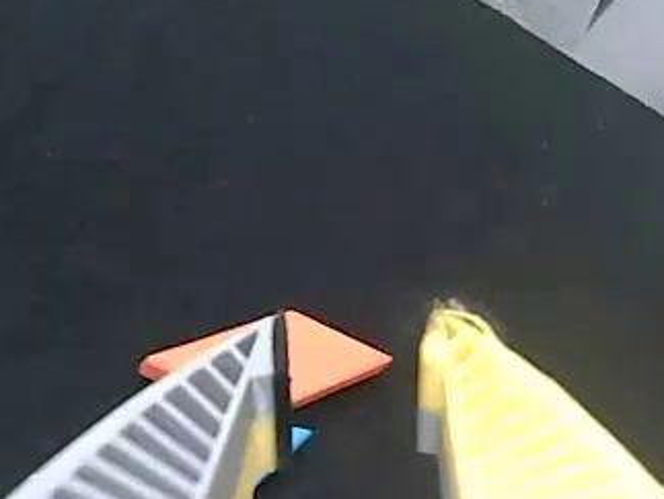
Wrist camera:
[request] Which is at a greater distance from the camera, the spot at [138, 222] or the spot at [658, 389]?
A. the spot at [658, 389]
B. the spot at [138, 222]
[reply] A
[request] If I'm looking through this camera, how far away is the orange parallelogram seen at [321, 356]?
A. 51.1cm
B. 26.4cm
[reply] B
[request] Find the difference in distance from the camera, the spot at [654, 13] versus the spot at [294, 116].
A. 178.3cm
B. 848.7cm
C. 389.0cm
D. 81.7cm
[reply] A
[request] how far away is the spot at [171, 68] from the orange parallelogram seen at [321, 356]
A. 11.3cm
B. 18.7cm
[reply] A
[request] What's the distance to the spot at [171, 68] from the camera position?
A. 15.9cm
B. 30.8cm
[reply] B
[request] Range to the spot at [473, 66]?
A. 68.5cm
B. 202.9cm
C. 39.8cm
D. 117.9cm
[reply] C
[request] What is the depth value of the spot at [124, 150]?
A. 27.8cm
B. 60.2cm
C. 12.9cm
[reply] A
